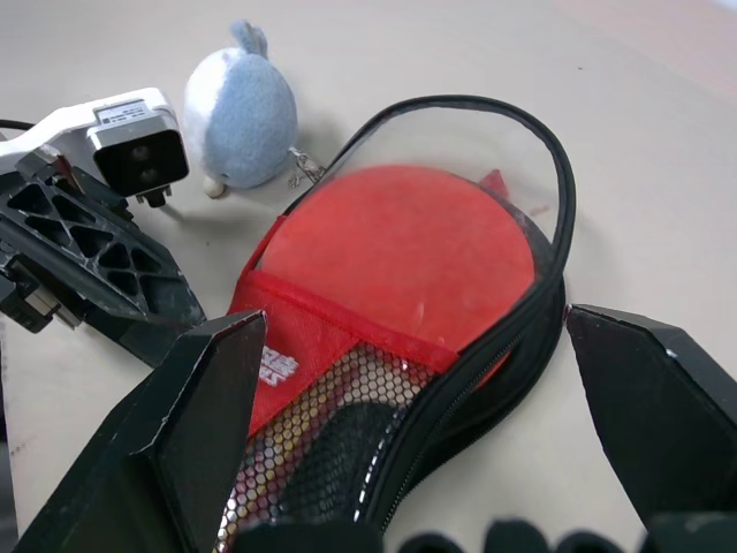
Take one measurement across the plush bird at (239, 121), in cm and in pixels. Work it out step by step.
Actual size ≈ 7.4 cm
Endpoints: (211, 55), (265, 181)
Size in the image = √((265 - 211)² + (181 - 55)²) = 137 px
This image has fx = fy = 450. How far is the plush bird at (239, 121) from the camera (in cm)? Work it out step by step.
Depth = focal length · actual size / size in the image = 450 · 7.4 / 137 = 24.3 cm
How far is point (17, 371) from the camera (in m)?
0.209
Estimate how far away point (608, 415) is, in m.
0.085
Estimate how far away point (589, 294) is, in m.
0.246
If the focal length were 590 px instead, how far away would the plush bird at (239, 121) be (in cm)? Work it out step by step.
Depth = focal length · actual size / size in the image = 590 · 7.4 / 137 = 31.9 cm
